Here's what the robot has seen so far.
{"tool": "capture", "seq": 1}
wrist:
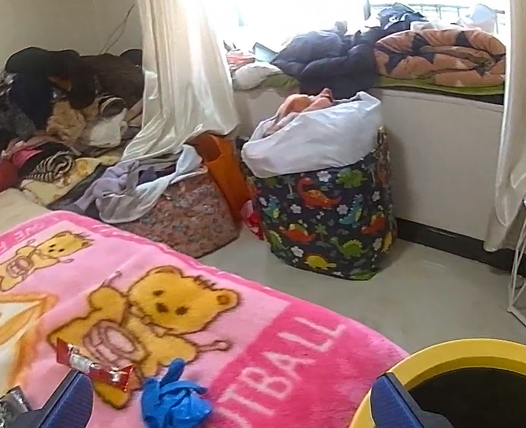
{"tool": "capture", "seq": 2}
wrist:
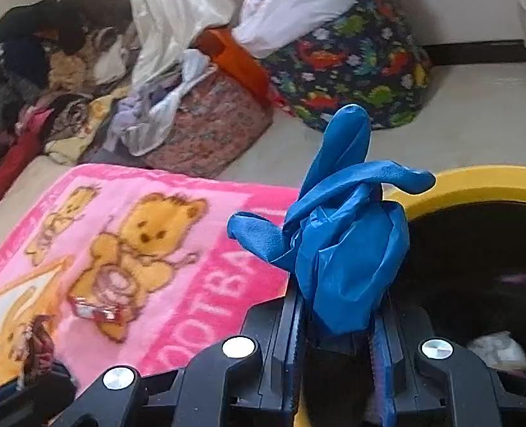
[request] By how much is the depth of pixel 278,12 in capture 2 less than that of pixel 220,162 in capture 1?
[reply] 0.65 meters
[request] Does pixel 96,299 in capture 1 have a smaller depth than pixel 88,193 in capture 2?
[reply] yes
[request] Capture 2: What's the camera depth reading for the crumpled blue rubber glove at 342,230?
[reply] 0.10 meters
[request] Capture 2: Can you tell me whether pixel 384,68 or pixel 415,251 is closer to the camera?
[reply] pixel 415,251
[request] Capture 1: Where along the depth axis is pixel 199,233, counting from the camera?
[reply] 1.52 meters
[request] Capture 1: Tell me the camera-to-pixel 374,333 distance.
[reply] 0.38 meters
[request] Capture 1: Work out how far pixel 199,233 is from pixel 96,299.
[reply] 1.11 meters
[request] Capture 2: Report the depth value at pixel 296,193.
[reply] 0.42 meters
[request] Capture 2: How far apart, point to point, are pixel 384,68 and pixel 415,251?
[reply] 0.95 meters
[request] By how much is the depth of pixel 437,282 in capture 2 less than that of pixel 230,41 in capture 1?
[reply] 1.71 meters
